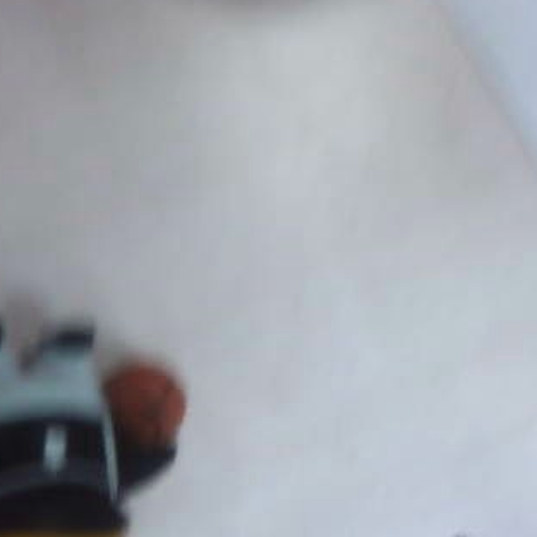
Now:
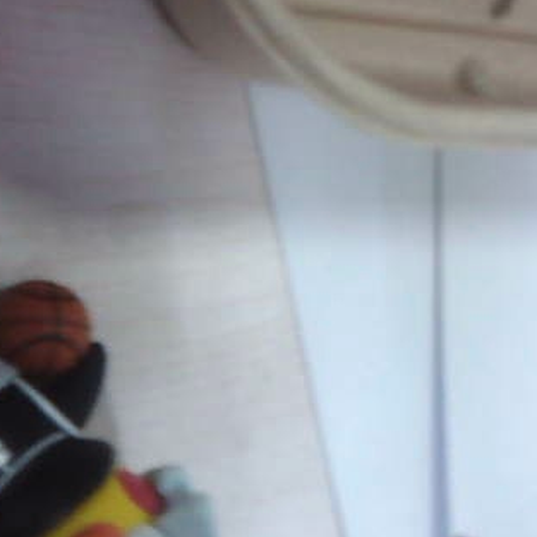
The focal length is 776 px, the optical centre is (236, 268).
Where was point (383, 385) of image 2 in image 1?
out of view
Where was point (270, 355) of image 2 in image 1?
[449, 70]
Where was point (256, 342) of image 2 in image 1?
[433, 62]
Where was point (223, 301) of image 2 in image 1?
[395, 36]
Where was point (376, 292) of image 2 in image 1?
out of view
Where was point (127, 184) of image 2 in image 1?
out of view
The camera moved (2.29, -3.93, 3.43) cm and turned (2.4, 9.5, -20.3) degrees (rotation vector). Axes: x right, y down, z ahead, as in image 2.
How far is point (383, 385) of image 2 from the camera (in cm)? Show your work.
Same point in image 1: out of view, so can't triangulate
Estimated depth ~ 15.9 cm
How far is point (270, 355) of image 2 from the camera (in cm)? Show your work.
Same point in image 1: (449, 70)
Lens distortion: small
With the camera's turn undone = (449, 70) rotated by (-2.4, -9.5, 20.3) degrees = (364, 170)
Parallax in y = 170 - 355 = -185 px
Pixels from centre = 170 - 268 = -98 px
Depth = (focal length * move down - pixels from centre * move ahead) / parallax = (776 * (-3.93) - (-98) * 3.43) / (-185) = (-3049.68 - (-336.14)) / (-185) = -2713.54 / (-185) = 14.7 cm
